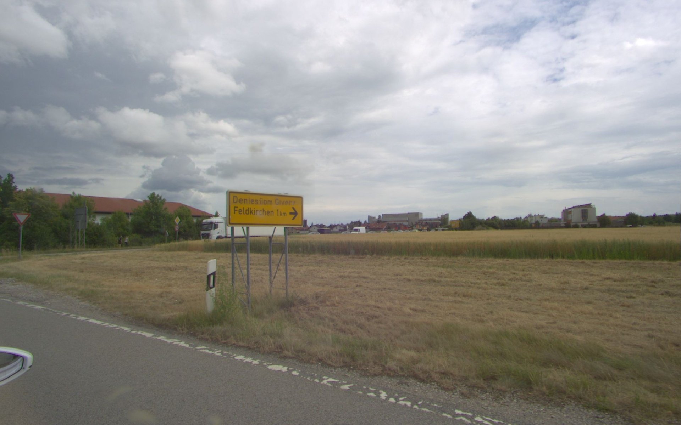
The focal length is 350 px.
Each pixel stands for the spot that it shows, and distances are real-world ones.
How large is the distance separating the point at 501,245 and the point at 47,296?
18753 millimetres

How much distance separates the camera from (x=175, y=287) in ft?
34.1

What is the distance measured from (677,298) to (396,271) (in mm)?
7442

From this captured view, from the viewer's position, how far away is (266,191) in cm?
734

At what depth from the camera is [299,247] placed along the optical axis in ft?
78.5

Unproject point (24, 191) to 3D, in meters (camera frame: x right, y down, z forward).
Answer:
(-37.31, -3.09, 41.09)

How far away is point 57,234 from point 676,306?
5489 cm

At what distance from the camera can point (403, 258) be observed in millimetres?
18714

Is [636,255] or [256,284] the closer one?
[256,284]

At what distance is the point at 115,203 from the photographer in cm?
7122

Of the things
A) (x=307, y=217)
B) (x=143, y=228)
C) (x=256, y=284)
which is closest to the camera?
(x=307, y=217)

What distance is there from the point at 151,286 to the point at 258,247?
15.5 metres

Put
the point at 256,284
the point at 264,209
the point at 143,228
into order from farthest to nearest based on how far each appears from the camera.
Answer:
the point at 143,228 > the point at 256,284 > the point at 264,209

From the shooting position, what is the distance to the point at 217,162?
21.7ft

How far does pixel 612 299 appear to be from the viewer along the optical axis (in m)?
7.82

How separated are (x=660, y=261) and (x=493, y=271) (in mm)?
9501

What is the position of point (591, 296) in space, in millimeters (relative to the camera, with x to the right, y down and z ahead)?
(5865, 1752, 8142)

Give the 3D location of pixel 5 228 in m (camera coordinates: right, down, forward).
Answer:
(-39.13, 1.13, 40.59)

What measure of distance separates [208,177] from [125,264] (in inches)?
568

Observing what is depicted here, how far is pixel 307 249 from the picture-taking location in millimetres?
23739

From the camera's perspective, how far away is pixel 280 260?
18.0 m

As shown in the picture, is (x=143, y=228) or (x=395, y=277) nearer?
(x=395, y=277)

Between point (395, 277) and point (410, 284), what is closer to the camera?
point (410, 284)
